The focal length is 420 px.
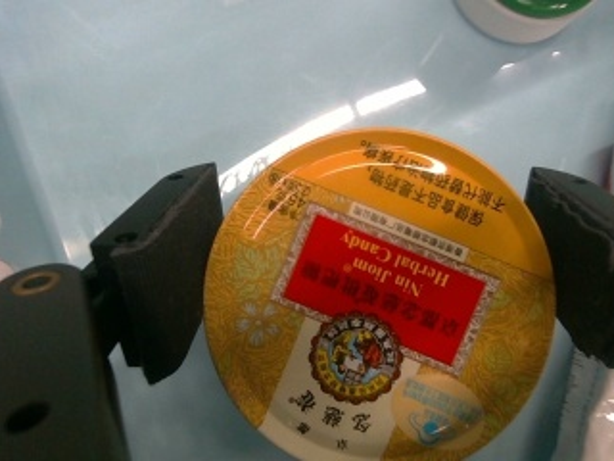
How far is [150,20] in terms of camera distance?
4.81 inches

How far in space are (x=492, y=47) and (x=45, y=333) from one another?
0.125m

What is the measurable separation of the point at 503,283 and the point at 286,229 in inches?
1.57

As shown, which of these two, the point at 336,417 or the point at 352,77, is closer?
the point at 336,417

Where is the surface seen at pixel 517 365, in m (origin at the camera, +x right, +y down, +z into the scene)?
(0.037, 0.024, 0.071)

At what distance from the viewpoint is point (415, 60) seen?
0.382ft

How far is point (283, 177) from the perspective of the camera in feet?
0.250

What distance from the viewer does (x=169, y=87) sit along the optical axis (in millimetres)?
121

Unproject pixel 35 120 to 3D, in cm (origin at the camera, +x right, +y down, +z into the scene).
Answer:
(-7.5, -3.0, 12.1)

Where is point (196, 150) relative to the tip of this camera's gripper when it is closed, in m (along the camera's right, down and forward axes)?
(-0.045, -0.018, 0.012)

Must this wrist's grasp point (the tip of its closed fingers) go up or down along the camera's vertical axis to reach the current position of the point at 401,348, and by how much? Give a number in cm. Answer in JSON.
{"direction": "down", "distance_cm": 2.5}

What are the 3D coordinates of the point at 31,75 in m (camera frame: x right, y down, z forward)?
(-0.076, -0.043, 0.122)

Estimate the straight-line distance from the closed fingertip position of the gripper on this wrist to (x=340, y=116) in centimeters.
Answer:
2.9

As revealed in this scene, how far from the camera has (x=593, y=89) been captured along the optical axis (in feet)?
0.375

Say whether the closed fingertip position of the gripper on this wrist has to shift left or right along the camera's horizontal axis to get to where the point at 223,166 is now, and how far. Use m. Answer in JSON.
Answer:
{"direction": "left", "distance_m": 0.037}

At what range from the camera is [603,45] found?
0.377 ft

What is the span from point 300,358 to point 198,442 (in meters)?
0.058

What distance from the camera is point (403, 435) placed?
7.3 cm

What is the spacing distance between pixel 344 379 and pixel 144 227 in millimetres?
43

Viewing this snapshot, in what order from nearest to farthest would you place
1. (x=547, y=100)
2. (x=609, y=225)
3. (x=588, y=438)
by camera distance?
(x=609, y=225)
(x=588, y=438)
(x=547, y=100)

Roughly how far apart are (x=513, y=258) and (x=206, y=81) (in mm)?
94

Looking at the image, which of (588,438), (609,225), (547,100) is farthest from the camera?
(547,100)

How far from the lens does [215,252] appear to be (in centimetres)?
7.7

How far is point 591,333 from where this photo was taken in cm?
6.6

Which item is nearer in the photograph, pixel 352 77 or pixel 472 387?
pixel 472 387

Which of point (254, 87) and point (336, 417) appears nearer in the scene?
point (336, 417)

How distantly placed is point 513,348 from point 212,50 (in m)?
0.108
